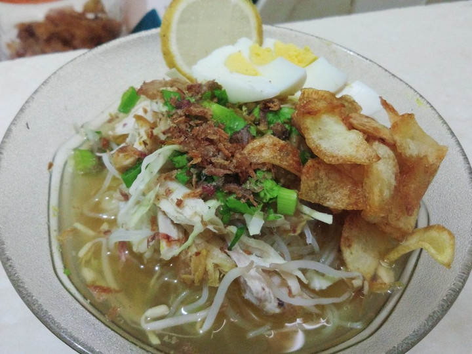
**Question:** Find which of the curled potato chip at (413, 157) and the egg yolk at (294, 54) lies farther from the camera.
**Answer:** the egg yolk

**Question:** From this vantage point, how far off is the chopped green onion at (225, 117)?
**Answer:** 26.4 centimeters

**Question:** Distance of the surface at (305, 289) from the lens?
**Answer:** 26.5 centimeters

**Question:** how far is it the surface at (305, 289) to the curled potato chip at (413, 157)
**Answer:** 7.7 centimeters

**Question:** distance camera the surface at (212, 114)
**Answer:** 26.4 centimeters

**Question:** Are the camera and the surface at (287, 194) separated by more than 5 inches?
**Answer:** yes

